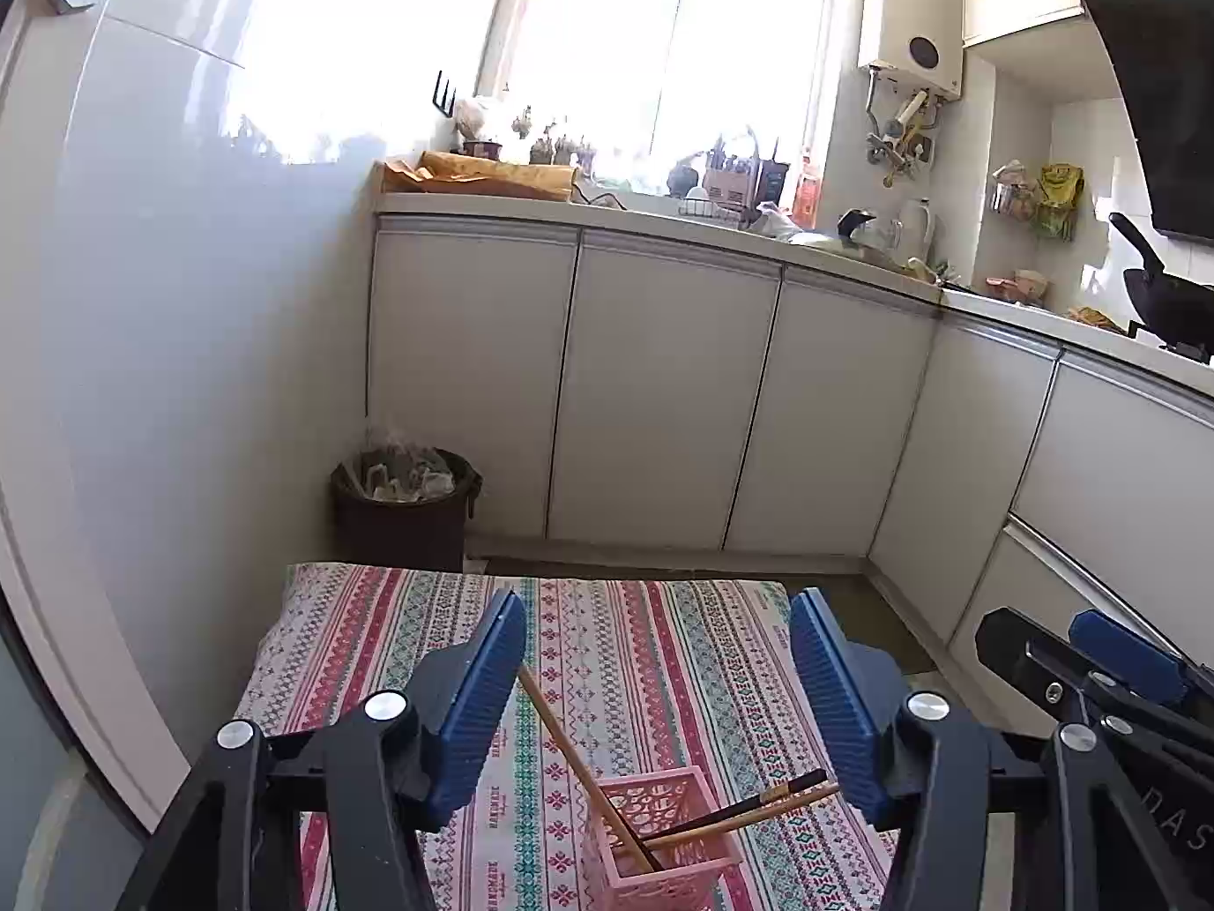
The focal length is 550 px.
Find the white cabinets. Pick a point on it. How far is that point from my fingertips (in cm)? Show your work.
Where the fingertips would meet: at (660, 608), depth ≈ 13.1 cm
White cabinets: at (662, 393), depth ≈ 107.1 cm
Ahead = object depth - fingertip depth = 107.1 - 13.1 = 94.0 cm
Right of the fingertips ≈ 0.3 cm
Down from the fingertips ≈ -17.9 cm
Distance = sqrt(ahead^2 + right^2 + down^2) = sqrt(94.0^2 + 0.3^2 + (-17.9)^2) = 95.7 cm
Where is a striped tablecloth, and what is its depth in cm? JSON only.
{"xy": [644, 667], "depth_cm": 52.8}
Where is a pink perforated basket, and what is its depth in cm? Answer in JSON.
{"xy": [662, 856], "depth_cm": 28.8}
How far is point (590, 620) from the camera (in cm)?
57.6
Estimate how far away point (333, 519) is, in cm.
84.8
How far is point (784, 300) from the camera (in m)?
1.03
